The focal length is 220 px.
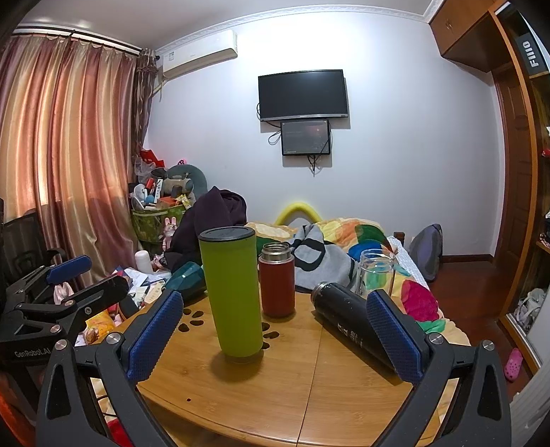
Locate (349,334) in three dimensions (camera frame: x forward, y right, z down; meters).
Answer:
(0.275, 0.109, 0.160)

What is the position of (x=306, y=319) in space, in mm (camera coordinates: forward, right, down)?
(361, 56, 169)

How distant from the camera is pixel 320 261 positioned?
0.67 m

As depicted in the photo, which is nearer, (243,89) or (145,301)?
(145,301)

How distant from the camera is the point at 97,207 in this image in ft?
4.63

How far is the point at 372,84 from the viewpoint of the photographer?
147.8 centimetres

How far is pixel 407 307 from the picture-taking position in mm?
489

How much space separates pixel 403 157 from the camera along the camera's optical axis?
1.59 m

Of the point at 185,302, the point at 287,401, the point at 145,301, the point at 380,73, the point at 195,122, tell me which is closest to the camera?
the point at 287,401

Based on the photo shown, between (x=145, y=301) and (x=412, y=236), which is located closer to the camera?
(x=145, y=301)

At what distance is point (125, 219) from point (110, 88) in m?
1.36

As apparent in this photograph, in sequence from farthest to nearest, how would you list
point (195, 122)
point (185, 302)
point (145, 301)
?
1. point (195, 122)
2. point (145, 301)
3. point (185, 302)

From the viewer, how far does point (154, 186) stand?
1895 mm

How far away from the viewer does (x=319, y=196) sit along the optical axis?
1.87 meters

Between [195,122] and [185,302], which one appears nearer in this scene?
[185,302]

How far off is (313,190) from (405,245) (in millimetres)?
1009

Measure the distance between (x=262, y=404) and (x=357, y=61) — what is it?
2.20 metres

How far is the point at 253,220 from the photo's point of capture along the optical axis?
2.08 m

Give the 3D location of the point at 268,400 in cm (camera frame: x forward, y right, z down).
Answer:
(19.3, -0.7, 20.4)

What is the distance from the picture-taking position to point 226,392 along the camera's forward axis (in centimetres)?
20.3

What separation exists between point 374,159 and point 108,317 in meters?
2.02

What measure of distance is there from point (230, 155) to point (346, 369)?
198.6 cm

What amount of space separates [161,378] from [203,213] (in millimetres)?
974
